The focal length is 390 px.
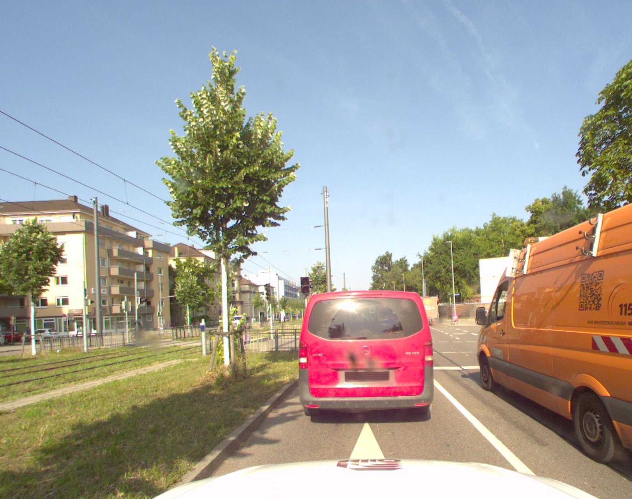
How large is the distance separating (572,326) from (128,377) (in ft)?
32.9

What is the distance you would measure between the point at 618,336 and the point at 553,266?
1.57 m

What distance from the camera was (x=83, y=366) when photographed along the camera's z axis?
1399 cm

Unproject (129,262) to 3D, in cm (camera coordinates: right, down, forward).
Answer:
(-2917, 243, 6686)

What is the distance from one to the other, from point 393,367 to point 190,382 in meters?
5.50

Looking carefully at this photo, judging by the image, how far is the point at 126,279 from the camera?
214ft

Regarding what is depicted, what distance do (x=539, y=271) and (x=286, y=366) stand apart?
7.46 meters

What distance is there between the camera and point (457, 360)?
11411 millimetres

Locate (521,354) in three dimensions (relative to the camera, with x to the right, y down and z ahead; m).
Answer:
(3.03, 1.50, 5.27)

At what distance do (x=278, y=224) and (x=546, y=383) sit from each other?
21.9 feet

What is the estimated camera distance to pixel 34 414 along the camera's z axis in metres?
6.23

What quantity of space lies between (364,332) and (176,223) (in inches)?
221

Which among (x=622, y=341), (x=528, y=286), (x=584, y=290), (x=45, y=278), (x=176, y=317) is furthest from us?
(x=176, y=317)

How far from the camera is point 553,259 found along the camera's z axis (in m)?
4.67

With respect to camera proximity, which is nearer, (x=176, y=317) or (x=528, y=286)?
(x=528, y=286)

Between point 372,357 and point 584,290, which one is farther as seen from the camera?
point 372,357

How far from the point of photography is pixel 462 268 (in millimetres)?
68875

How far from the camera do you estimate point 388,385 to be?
15.7 feet

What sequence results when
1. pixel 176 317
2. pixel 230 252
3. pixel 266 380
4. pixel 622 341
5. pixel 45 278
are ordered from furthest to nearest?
pixel 176 317
pixel 45 278
pixel 230 252
pixel 266 380
pixel 622 341

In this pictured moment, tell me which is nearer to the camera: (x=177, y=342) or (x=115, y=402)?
(x=115, y=402)

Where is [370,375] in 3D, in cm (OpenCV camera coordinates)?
(71, 160, 483)

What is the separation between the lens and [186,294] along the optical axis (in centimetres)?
3660

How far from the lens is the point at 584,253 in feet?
12.6
